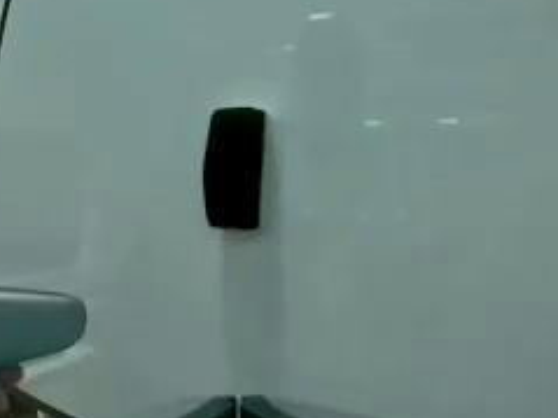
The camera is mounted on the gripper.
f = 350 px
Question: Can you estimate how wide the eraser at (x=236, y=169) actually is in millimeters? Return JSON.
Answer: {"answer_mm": 53}

